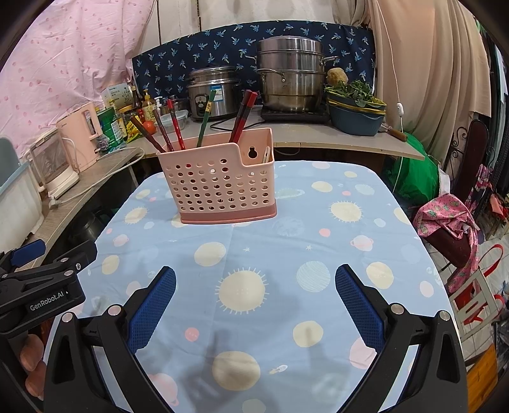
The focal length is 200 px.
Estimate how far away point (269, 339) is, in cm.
19.4
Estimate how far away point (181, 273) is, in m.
0.275
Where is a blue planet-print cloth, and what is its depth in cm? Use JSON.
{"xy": [257, 331], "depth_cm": 20.3}
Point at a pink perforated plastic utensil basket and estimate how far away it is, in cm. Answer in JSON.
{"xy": [218, 182], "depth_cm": 30.5}
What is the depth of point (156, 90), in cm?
96.8
